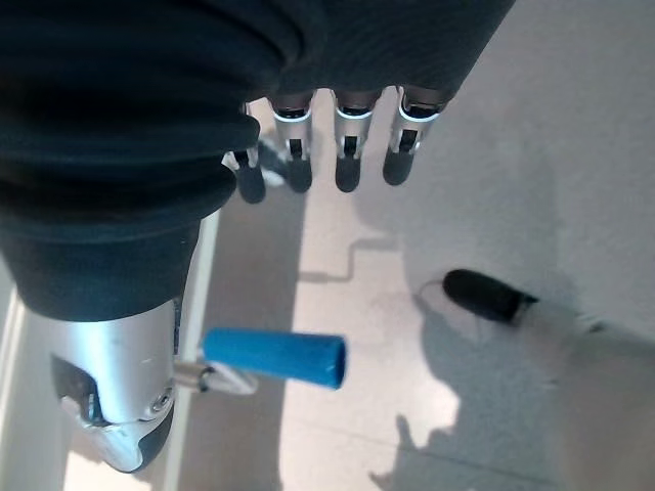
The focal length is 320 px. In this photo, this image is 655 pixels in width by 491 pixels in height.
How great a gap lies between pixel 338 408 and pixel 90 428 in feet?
1.408

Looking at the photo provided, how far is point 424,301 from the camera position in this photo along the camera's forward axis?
0.555m

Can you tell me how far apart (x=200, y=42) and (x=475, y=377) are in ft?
1.920

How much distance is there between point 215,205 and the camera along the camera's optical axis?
0.077m

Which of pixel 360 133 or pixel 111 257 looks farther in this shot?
pixel 360 133

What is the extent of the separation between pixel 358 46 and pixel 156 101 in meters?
0.039

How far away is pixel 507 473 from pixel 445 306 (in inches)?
10.13

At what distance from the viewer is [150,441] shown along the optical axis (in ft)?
0.881

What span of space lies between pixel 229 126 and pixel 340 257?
0.538 meters

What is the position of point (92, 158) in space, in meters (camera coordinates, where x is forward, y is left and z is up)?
(0.055, 0.037, 0.018)

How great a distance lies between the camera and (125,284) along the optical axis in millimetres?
99

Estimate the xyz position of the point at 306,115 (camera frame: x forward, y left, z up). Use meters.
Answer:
(0.127, 0.002, 0.057)

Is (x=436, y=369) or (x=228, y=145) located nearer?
(x=228, y=145)

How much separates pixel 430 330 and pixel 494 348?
3.81 inches

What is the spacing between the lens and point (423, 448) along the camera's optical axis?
0.533m

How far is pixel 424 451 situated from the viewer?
0.532 meters

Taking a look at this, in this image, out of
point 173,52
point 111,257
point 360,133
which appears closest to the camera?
point 173,52

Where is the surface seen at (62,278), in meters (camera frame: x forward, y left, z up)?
(0.090, 0.069, -0.005)

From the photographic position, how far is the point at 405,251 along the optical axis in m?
0.567

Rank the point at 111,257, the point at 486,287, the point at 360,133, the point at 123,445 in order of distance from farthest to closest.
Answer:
the point at 486,287, the point at 123,445, the point at 360,133, the point at 111,257

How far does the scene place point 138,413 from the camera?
23.6 centimetres

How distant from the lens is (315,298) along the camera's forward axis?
0.603 meters

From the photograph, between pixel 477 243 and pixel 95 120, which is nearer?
pixel 95 120
